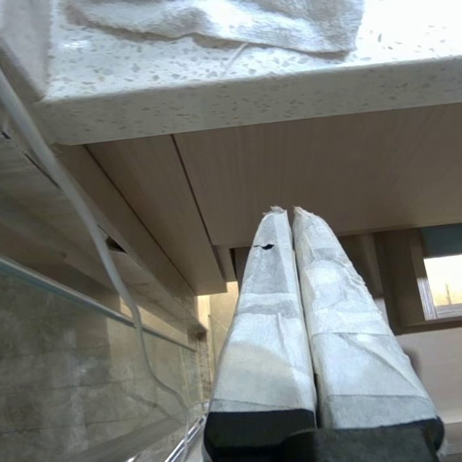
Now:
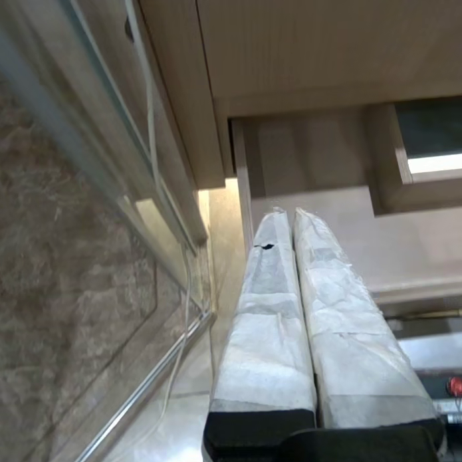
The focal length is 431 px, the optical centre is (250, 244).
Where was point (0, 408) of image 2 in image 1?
out of view
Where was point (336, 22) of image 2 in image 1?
[362, 194]
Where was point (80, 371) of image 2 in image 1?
out of view
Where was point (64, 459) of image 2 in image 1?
out of view
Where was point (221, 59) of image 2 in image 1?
[225, 223]
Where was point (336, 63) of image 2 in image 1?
[359, 217]
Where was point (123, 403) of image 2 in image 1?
out of view
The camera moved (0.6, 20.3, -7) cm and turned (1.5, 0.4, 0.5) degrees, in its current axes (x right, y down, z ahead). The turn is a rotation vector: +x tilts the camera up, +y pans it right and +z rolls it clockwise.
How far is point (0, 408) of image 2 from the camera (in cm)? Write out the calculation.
Match in image 1: out of view, so can't triangulate
Depth ≈ 80.4 cm
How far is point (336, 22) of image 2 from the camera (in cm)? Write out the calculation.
Match in image 1: (362, 194)
Lens distortion: small
With the camera's turn undone = (362, 194) rotated by (-1.5, -0.4, -0.5) degrees = (358, 205)
Disparity in y = 205 - 22 = 183 px
Pixels from centre = 205 - 244 = -39 px
Depth = (focal length × move down - pixels from centre × move ahead) / disparity = (431 × 20.3 - (-39) × (-7)) / 183 = (8749.3 - 273) / 183 = 8476.3 / 183 = 46.3 cm
